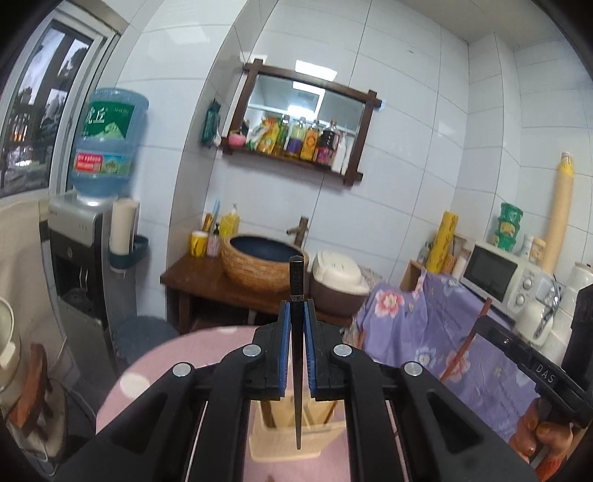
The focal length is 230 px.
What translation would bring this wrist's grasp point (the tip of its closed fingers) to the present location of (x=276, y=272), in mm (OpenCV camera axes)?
(-75, 52, 709)

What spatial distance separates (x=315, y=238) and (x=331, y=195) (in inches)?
10.11

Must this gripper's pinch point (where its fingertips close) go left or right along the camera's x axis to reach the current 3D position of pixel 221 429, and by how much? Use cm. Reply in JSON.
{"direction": "left", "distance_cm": 1.8}

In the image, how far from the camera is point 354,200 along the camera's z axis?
1.211 meters

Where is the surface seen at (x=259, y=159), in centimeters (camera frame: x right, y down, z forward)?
(-19.8, -46.5, 111.7)

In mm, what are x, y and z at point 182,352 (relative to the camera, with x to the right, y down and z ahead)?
(-283, 255, 468)

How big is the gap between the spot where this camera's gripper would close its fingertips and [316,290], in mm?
730

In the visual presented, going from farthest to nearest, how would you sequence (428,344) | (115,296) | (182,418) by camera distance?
(428,344) > (115,296) > (182,418)

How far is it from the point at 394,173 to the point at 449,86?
0.875 m

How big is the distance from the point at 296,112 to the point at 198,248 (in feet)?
2.854

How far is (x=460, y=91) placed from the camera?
1012 mm

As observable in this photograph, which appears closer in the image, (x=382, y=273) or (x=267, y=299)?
(x=267, y=299)

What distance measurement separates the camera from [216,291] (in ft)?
2.642

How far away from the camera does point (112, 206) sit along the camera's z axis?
562mm

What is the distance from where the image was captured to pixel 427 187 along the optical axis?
121.2 cm

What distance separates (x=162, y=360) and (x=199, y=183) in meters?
0.821

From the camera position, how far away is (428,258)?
1185 millimetres

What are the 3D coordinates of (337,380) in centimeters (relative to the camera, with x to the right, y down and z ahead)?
(1.3, 4.2, 6.4)

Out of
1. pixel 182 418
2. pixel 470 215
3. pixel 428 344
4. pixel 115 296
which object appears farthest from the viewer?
pixel 470 215

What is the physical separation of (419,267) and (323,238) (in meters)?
0.614

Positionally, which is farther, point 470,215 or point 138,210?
point 470,215

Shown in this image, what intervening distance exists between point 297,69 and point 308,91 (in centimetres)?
15.6

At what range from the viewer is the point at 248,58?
0.921m

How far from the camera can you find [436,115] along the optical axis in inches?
42.23

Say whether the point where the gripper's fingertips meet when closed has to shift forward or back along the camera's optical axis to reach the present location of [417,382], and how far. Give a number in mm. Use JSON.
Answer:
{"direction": "back", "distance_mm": 76}

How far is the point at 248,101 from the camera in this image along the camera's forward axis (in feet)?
3.275
